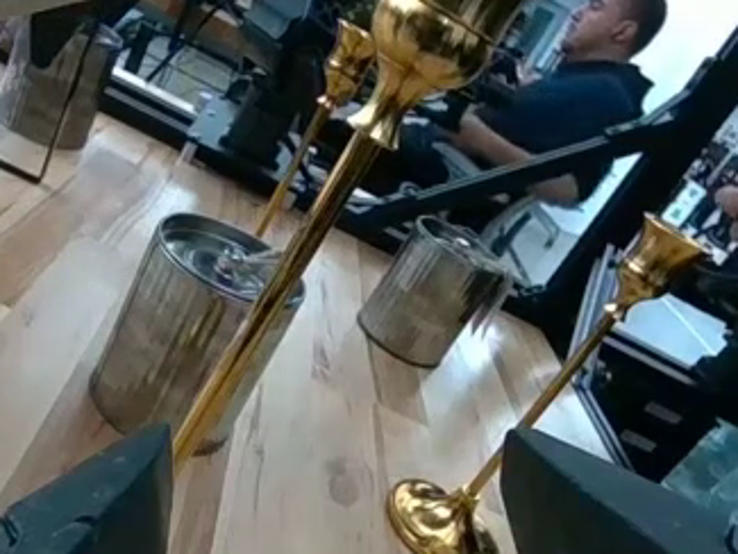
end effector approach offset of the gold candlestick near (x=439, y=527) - 24.2 centimetres.
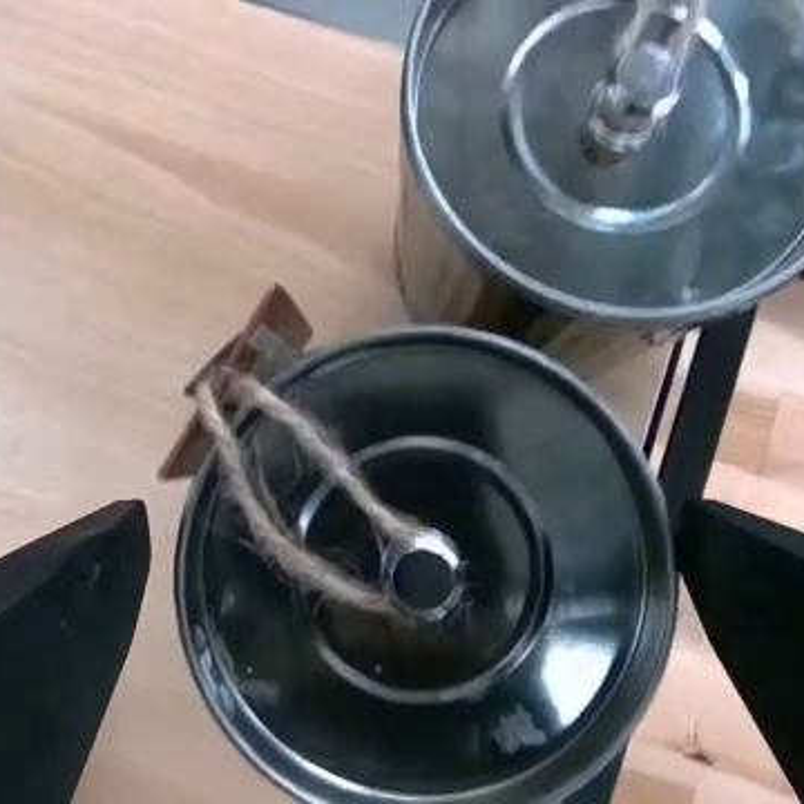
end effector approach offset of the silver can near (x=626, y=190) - 2.8 centimetres.
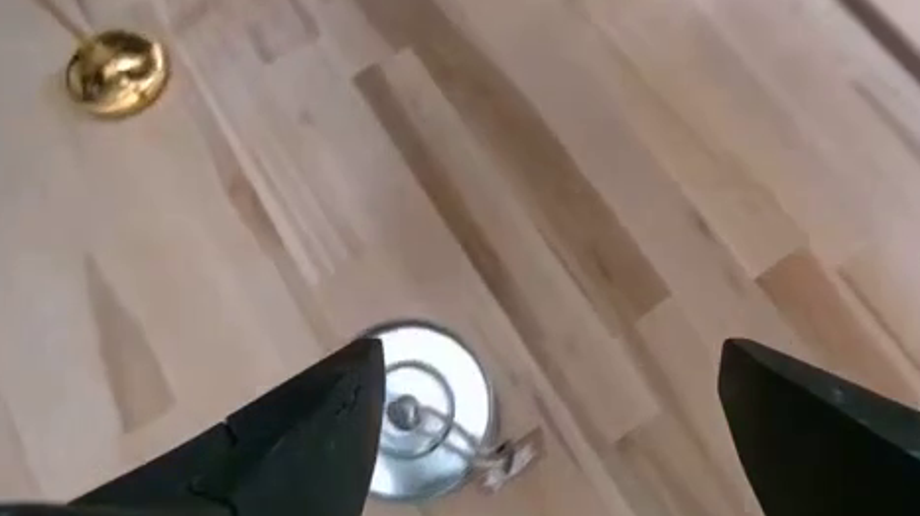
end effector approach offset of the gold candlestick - 33.4 centimetres.
